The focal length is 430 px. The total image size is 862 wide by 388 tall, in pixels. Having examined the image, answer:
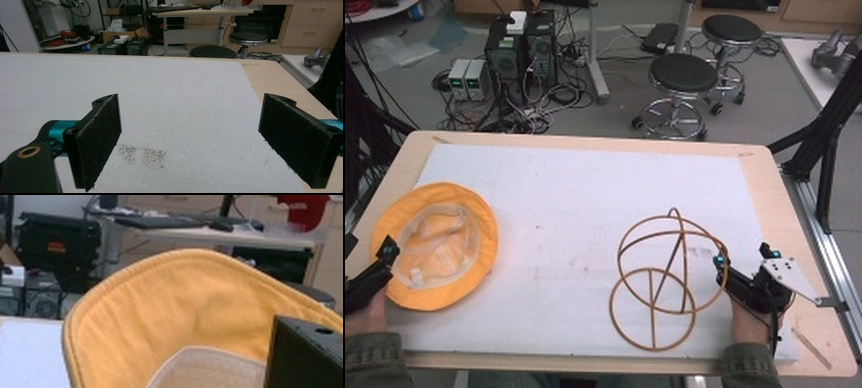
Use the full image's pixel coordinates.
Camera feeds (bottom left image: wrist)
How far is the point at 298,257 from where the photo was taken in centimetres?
310.2

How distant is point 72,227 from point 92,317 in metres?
2.78

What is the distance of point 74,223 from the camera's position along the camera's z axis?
9.245 feet

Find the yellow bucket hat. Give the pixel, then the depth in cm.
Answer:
(176, 383), 20.8 cm

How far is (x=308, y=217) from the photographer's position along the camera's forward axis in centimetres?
186.7

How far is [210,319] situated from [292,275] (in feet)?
9.84

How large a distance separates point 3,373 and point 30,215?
2678mm

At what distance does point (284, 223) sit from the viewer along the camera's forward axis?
2.09 m

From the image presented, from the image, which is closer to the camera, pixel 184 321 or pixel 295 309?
pixel 184 321

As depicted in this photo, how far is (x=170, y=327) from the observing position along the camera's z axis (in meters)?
0.19

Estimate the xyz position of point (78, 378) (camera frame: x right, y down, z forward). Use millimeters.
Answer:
(-23, 22, 104)

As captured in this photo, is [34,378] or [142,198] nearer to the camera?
[34,378]

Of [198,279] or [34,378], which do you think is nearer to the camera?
[198,279]

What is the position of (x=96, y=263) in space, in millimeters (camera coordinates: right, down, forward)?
(-506, -188, 2896)

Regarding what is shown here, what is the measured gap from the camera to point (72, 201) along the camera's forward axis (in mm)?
3075

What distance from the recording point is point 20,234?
2.78 metres

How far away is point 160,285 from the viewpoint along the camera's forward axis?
186 millimetres
